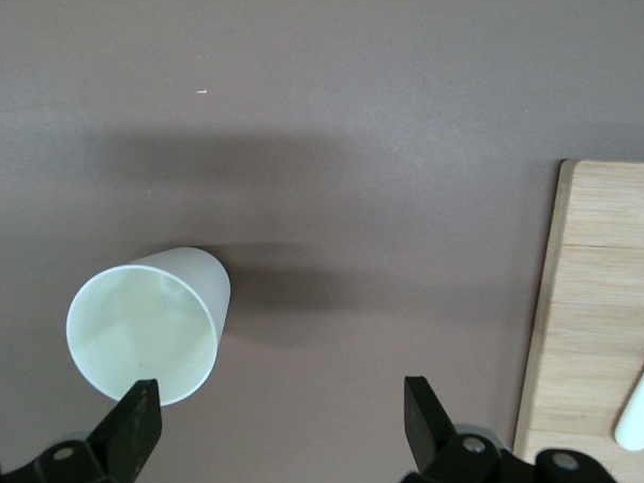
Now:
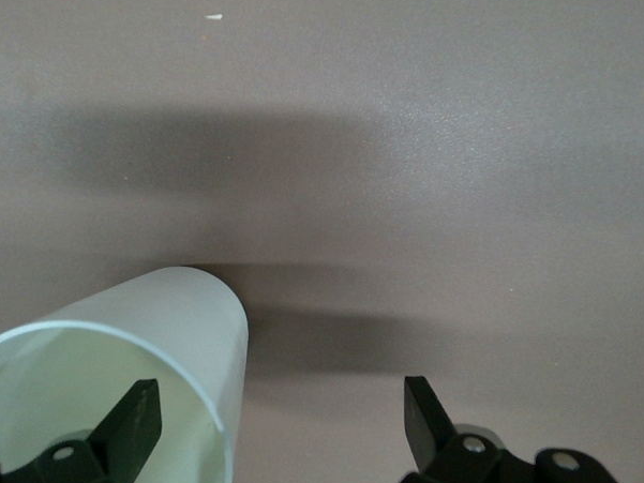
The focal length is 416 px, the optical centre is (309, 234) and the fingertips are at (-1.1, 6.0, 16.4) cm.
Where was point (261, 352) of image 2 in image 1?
[240, 302]
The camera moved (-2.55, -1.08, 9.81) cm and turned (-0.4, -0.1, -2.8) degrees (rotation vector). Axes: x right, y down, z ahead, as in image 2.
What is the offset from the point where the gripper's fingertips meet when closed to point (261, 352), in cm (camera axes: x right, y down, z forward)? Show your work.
Match in image 1: (240, 302)
Lens distortion: small
Without the rotation = (240, 302) rotated by (0.4, 0.1, 2.8) degrees = (238, 296)
Disparity in y = 296 - 352 = -56 px
Pixels from centre = 296 - 234 = 62 px
Depth = (focal length * move down - pixels from centre * move ahead) / disparity = (416 * (-1.08) - 62 * 9.81) / (-56) = (-449.28 - 608.22) / (-56) = -1057.5 / (-56) = 18.9 cm
Right of the camera = (x - centre x) * depth / focal length = (261 - 309) * 18.9 / 416 = -2.2 cm
Down from the camera = (y - centre y) * depth / focal length = (352 - 234) * 18.9 / 416 = 5.4 cm
Offset = (right, down, depth) - fingertips = (-2.2, 5.4, 18.9) - (-1.1, 6.0, 16.4) = (-1.1, -0.6, 2.5) cm
Would closing now pinch that exact spot? no
